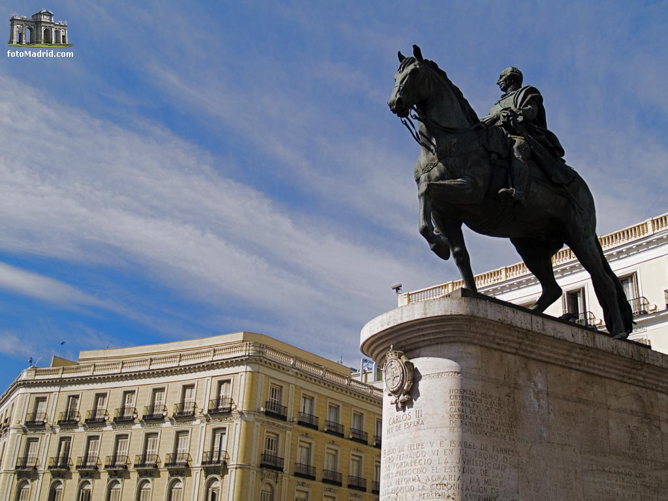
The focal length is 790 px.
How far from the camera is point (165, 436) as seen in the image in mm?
54812

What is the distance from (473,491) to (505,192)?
3.88m

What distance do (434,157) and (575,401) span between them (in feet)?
11.7

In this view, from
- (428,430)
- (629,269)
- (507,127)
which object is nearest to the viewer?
(428,430)

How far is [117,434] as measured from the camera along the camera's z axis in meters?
56.9

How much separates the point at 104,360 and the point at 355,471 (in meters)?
22.9

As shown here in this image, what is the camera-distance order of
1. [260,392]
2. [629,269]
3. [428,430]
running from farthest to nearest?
[260,392], [629,269], [428,430]

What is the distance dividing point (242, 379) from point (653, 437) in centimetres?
4419

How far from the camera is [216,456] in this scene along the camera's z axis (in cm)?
5184

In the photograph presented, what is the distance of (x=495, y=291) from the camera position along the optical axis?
127 ft

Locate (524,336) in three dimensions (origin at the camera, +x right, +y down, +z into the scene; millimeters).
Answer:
(2308, 1041, 9586)

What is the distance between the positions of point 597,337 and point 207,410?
45922 mm

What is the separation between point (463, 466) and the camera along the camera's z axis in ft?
28.1

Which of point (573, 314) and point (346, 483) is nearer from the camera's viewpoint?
point (573, 314)

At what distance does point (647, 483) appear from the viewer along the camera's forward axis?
9.93 m

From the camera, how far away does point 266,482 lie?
52.0 m

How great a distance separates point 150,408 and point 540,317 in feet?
164

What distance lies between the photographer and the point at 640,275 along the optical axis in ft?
113

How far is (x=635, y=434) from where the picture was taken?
33.3ft

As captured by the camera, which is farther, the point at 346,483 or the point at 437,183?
the point at 346,483

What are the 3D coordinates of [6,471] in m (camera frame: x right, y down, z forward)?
(-24.57, 16.58, 59.31)

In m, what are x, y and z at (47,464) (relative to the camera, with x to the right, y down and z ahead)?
(-21.31, 15.93, 58.72)
